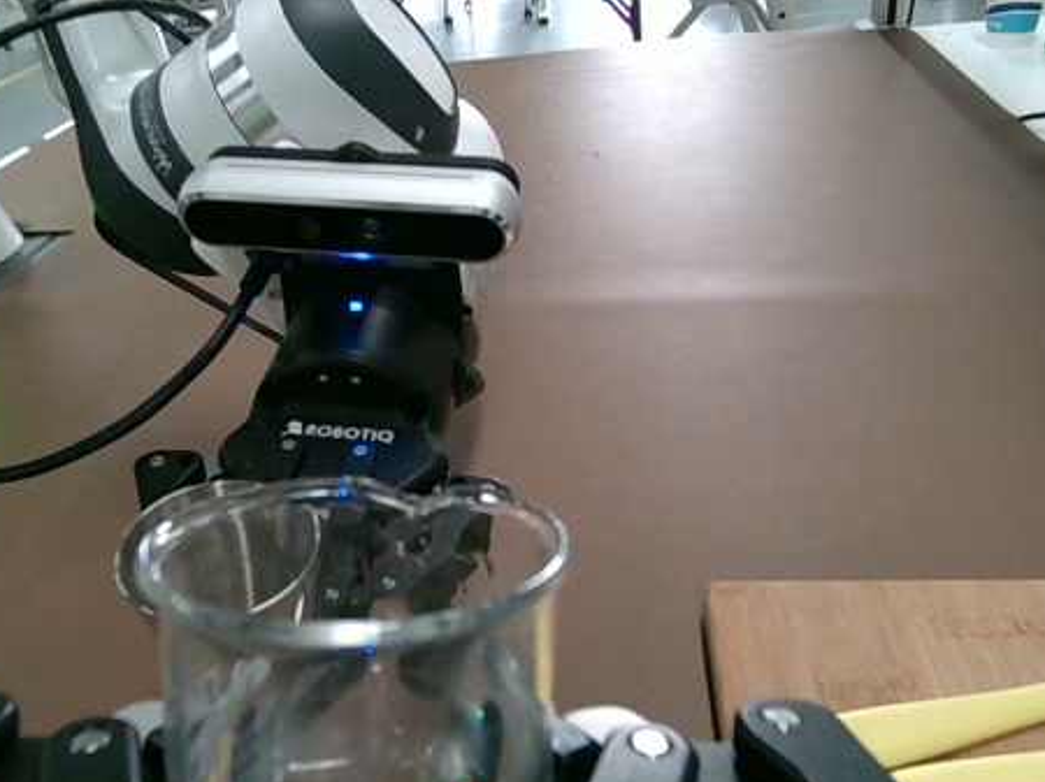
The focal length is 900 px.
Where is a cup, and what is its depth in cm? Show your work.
Pixel: (354, 630)
Endpoints: (163, 682), (549, 682)
Apparent span = 549 - 163 = 386 px
Real span ≈ 5.1 cm
Distance = focal length * real span / apparent span = 900 * 5.1 / 386 = 11.9 cm
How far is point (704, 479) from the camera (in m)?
0.472
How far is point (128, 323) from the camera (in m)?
0.719
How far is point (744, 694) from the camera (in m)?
0.337
